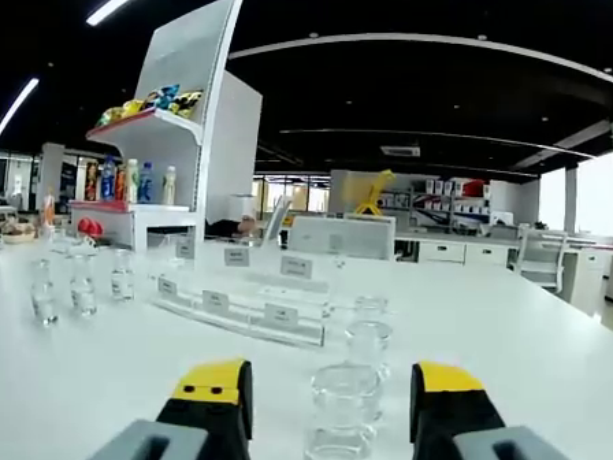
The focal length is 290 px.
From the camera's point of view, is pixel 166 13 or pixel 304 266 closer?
pixel 304 266

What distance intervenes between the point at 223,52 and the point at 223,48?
0.076ft

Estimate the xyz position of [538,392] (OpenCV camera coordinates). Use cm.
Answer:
(25.2, 18.6, 20.6)

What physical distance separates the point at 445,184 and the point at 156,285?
18.699ft

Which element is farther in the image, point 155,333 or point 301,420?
point 155,333

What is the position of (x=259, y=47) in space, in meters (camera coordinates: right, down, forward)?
(-0.583, -2.056, 2.782)

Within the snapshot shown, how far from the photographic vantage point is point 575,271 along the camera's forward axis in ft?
5.72

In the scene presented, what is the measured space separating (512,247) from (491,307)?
2.02m

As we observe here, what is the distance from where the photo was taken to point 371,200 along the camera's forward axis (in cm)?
271.5

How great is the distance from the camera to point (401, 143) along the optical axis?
509.7cm

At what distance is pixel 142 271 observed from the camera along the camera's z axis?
2.238 feet

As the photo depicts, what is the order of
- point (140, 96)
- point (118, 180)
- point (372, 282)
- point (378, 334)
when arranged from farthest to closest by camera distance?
1. point (140, 96)
2. point (118, 180)
3. point (372, 282)
4. point (378, 334)

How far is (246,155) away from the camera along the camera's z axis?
371.9cm

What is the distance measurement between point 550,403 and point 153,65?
82.00 inches

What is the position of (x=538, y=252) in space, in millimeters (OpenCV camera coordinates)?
(1954, 204, 1873)

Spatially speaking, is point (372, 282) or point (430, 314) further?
point (372, 282)

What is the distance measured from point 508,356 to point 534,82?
12.371 feet

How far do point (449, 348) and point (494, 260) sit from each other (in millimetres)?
2181

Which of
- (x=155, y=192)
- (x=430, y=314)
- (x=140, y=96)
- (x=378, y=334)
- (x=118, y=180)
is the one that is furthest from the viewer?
(x=140, y=96)

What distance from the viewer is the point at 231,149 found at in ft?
11.22

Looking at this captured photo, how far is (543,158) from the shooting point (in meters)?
4.04

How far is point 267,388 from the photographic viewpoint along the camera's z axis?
26.7 centimetres

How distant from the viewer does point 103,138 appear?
121.7 centimetres
